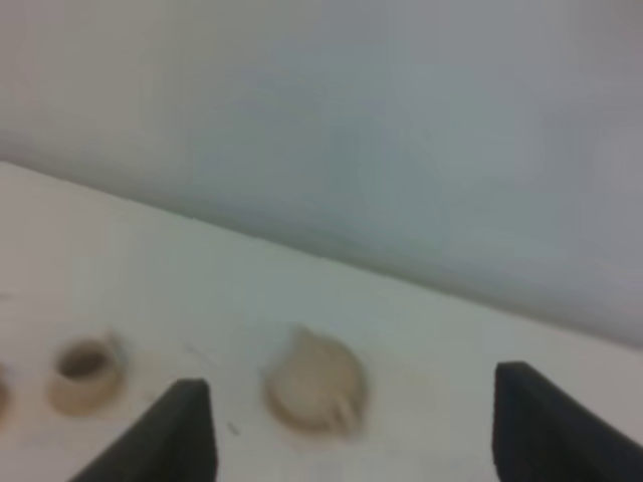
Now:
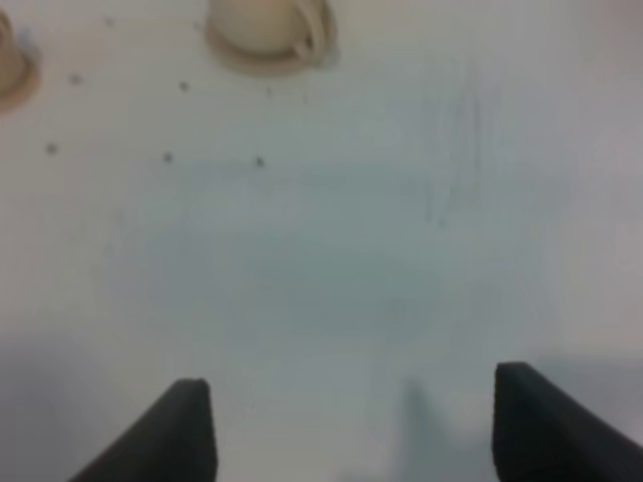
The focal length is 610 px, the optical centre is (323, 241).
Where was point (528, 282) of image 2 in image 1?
out of view
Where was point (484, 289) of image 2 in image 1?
out of view
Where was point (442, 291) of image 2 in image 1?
out of view
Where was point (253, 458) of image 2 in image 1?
out of view
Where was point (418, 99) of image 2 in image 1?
out of view
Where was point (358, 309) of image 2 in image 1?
out of view
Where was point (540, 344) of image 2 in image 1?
out of view
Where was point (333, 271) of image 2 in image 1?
out of view
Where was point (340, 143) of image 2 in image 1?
out of view
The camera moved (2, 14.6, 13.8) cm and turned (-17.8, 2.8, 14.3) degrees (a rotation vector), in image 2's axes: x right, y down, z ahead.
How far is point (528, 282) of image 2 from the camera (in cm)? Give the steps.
In image 1: out of view, so can't triangulate
Estimated depth: about 38.5 cm
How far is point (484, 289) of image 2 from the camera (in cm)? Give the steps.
In image 1: out of view, so can't triangulate
Estimated depth: about 38.3 cm
